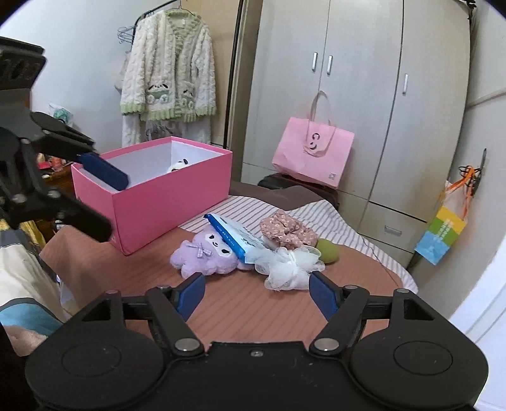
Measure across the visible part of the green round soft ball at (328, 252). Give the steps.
True span ≈ 4.4 cm
Endpoints: (323, 238), (333, 263)
Apparent span = sqrt((333 - 323)^2 + (263 - 238)^2) = 27 px
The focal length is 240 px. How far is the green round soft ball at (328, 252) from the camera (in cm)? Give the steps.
Depth = focal length * true span / apparent span = 240 * 4.4 / 27 = 39.1 cm
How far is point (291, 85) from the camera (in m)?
0.97
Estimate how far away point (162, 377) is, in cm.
4.4
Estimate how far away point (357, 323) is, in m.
0.07
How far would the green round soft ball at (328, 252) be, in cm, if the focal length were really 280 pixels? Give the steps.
Depth = focal length * true span / apparent span = 280 * 4.4 / 27 = 45.6 cm
